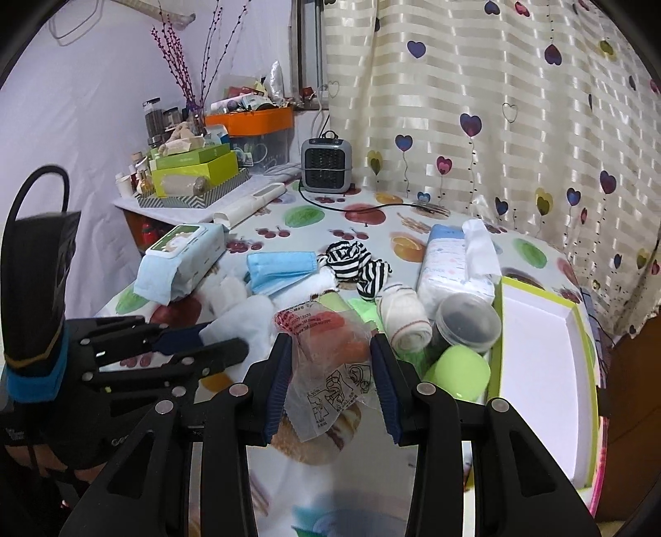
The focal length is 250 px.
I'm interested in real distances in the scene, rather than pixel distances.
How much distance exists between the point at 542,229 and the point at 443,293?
0.577 m

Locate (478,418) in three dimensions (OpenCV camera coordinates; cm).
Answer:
(4.8, 4.5, 6.1)

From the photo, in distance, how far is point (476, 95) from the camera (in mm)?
434

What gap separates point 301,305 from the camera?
4.98 inches

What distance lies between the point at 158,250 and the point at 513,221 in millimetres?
804

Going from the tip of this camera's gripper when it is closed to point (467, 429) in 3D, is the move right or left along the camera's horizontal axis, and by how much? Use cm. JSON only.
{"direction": "right", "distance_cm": 4.2}

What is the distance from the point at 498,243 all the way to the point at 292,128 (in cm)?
73.7

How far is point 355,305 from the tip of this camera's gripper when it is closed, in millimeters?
178

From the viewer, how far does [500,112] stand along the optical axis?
0.412 m

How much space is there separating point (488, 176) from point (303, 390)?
2.310ft

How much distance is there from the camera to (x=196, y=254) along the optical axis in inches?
12.82

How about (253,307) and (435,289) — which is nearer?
(253,307)

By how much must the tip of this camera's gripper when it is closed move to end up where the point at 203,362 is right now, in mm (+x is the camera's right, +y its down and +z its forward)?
(-74, 13, 0)

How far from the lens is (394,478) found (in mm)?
157

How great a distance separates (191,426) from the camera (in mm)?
60

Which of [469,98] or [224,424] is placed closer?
[224,424]

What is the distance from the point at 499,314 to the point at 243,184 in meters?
0.710

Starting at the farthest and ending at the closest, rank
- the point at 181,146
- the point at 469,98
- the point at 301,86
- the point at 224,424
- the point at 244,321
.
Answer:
1. the point at 301,86
2. the point at 181,146
3. the point at 469,98
4. the point at 244,321
5. the point at 224,424

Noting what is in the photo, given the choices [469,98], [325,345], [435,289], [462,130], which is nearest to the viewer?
[325,345]

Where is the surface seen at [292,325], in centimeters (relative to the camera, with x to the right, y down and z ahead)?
(-1.7, 2.3, 11.8)

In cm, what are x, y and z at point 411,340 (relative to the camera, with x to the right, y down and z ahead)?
(8.0, 6.1, 23.0)

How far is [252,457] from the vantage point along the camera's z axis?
17.2 cm

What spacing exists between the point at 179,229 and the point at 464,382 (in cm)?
42.0

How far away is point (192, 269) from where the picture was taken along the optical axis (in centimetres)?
32.0

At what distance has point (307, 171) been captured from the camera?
0.565m

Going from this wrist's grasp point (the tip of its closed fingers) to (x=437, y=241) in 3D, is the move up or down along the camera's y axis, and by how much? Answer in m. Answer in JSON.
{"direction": "up", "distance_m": 0.082}

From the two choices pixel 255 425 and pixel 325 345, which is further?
pixel 325 345
